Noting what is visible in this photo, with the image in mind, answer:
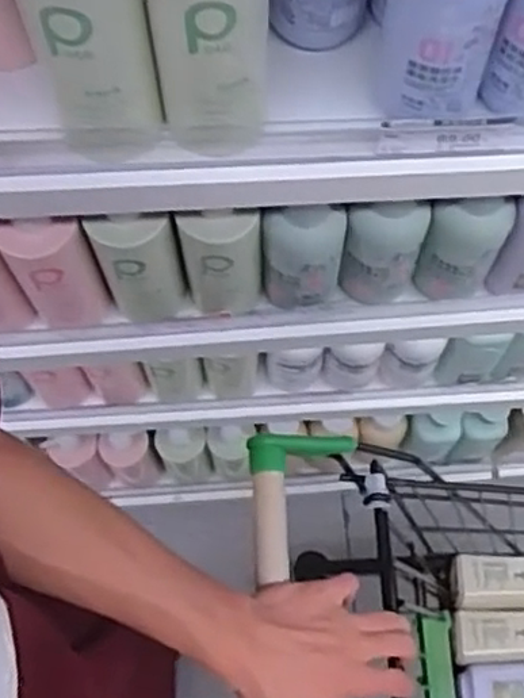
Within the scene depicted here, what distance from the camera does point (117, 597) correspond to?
1.716ft

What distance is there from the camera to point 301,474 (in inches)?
56.75

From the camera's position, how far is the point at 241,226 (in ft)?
2.441

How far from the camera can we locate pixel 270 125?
60.2 cm

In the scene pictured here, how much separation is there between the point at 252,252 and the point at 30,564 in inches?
15.20

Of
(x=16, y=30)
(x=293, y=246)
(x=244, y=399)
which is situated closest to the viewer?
(x=16, y=30)

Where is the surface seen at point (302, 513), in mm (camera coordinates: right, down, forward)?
(79, 315, 1593)

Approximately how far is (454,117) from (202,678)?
3.828 ft

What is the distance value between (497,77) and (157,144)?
258 millimetres

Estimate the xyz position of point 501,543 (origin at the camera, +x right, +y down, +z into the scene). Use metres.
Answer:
(0.313, 0.253, 1.073)

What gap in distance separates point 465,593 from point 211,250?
1.842 ft

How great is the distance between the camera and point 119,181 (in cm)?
61.9

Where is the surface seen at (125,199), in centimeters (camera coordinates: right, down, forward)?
(-10.4, -11.4, 63.0)

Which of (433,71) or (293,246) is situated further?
(293,246)

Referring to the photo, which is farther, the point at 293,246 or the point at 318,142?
the point at 293,246

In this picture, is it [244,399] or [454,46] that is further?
[244,399]

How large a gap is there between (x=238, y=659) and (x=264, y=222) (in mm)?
384

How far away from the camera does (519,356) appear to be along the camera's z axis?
3.670ft

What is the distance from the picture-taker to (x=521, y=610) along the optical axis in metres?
1.027

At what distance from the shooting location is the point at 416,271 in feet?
2.782

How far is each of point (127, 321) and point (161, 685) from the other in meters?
0.374

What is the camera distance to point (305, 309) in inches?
34.74

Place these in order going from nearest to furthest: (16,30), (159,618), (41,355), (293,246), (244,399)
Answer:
(159,618)
(16,30)
(293,246)
(41,355)
(244,399)
